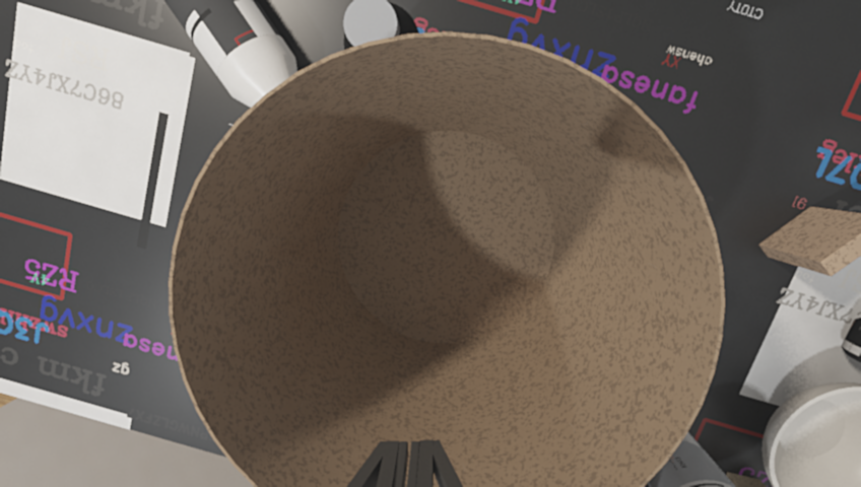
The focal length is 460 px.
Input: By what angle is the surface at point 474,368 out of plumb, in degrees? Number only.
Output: 11
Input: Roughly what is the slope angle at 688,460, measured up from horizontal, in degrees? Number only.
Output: 90
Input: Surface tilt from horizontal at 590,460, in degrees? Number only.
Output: 88
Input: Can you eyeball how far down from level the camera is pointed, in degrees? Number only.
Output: 79
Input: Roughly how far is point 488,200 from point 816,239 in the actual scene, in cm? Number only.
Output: 26
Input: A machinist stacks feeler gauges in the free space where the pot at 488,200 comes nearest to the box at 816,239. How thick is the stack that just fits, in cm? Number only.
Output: 16
